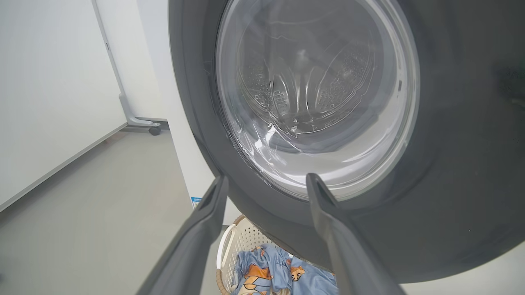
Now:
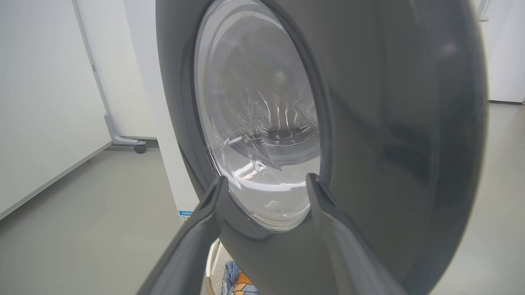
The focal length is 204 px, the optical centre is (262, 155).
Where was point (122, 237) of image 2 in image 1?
[135, 220]
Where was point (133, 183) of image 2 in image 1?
[148, 166]
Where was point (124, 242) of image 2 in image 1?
[137, 225]
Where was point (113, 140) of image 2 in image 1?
[128, 121]
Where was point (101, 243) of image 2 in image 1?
[115, 225]
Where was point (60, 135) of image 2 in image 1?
[75, 115]
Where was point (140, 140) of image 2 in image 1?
[155, 121]
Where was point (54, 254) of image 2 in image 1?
[70, 234]
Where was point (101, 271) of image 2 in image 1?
[114, 253]
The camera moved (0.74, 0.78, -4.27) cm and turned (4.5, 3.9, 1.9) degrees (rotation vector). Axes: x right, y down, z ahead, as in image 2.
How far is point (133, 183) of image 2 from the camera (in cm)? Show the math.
Match in image 1: (148, 166)
Lens distortion: small
Corrected for the turn = (148, 166) rotated by (-4.5, -3.9, -1.9) degrees = (129, 187)
Shift in x = 129 − 133 = -4 px, too small to triangulate
Depth ≈ 92.1 cm
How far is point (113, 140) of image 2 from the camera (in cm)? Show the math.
Match in image 1: (128, 121)
Lens distortion: small
Corrected for the turn = (128, 121) rotated by (-4.5, -3.9, -1.9) degrees = (108, 141)
Shift in x = 108 − 113 = -5 px, too small to triangulate
Depth ≈ 112.5 cm
